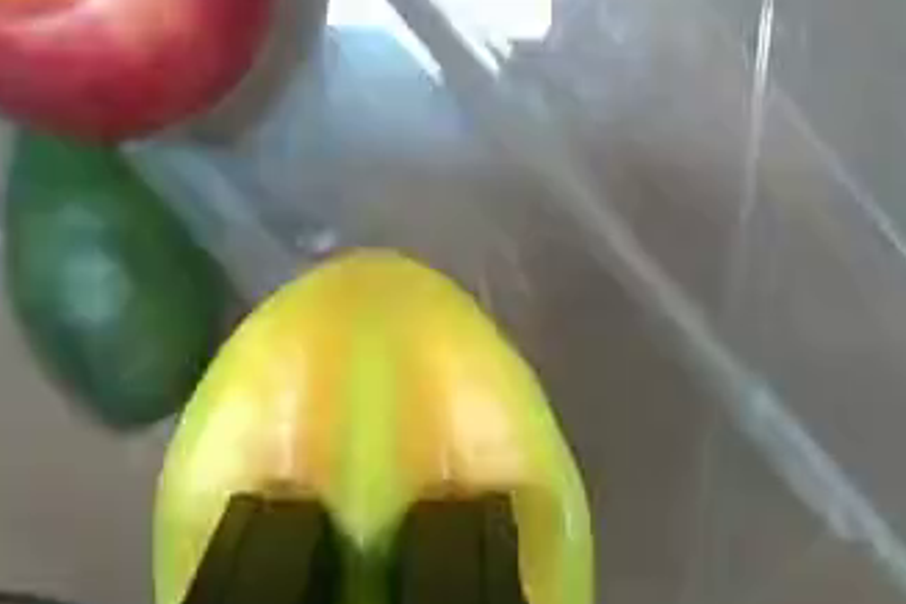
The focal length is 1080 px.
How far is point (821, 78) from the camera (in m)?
0.343
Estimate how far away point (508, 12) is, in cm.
34.5
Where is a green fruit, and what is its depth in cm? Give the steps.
Location: (117, 297)
Opposite edges: (27, 338), (167, 208)
Span in pixels = √((167 - 27)² + (338 - 208)²) = 191 px
Physical span ≈ 5.1 cm
Depth = focal length · physical span / span in pixels = 1080 · 5.1 / 191 = 28.8 cm
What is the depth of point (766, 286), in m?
0.352
